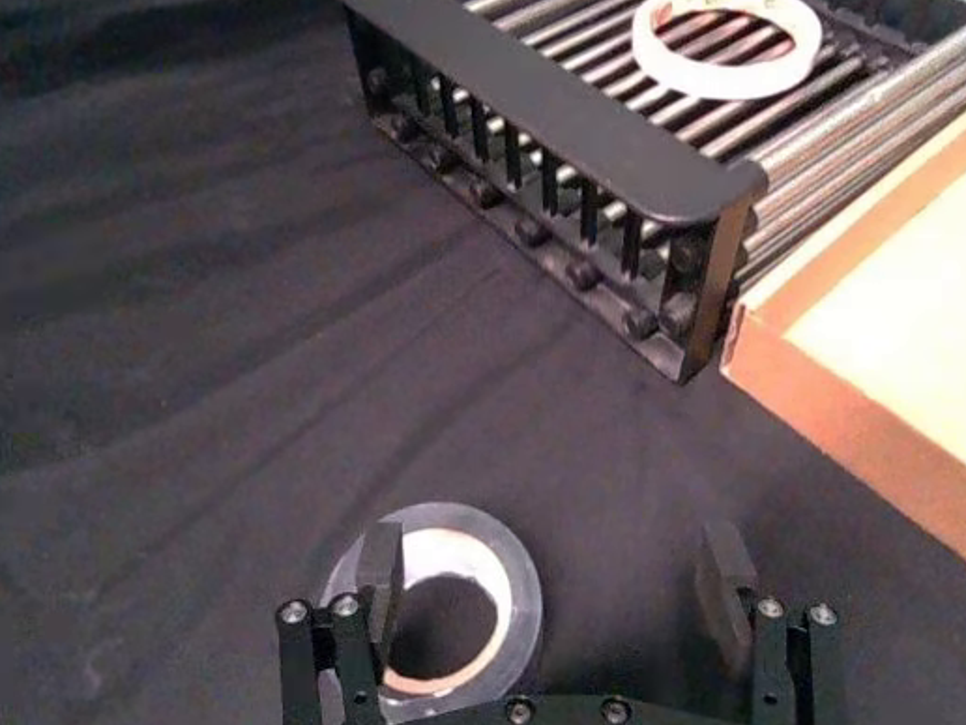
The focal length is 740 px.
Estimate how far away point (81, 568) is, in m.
0.234
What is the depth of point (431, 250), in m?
0.319
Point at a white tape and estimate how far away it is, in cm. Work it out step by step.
Position in the image: (699, 79)
Edge pixels: (633, 40), (820, 40)
Size in pixels = 820 − 633 = 187 px
Actual size ≈ 9.0 cm
Distance = focal length × actual size / size in pixels = 740 × 9.0 / 187 = 35.6 cm
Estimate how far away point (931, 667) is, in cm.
20.1
